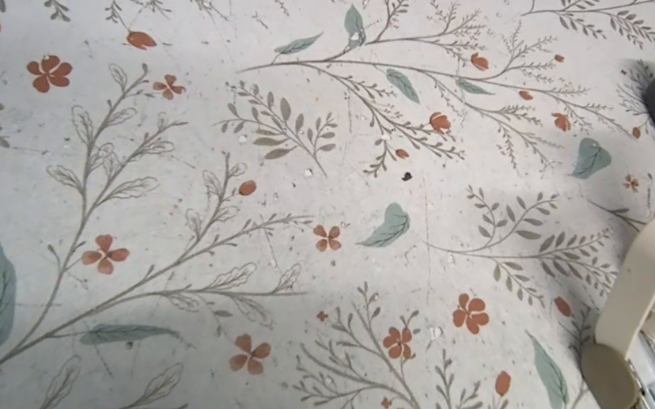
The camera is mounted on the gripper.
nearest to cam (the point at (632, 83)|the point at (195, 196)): point at (195, 196)
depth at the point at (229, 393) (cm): 19.0
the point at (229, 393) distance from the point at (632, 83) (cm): 29.2
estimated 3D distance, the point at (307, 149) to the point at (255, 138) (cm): 2.3
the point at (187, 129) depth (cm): 23.3
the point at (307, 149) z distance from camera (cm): 24.2
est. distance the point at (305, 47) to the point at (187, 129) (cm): 7.4
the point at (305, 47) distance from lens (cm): 26.9
